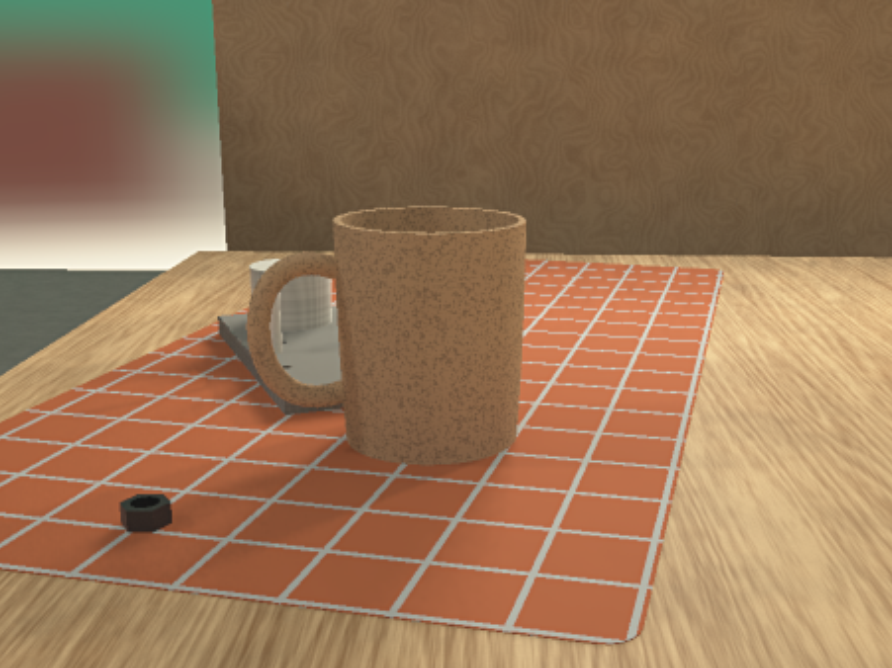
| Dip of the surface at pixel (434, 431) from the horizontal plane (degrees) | 87 |
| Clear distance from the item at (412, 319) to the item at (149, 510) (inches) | 2.9 |
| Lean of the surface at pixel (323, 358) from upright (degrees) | 90 |
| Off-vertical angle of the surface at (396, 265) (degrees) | 0 |
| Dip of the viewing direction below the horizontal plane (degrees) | 14 |
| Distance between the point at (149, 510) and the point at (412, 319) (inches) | 4.9 |
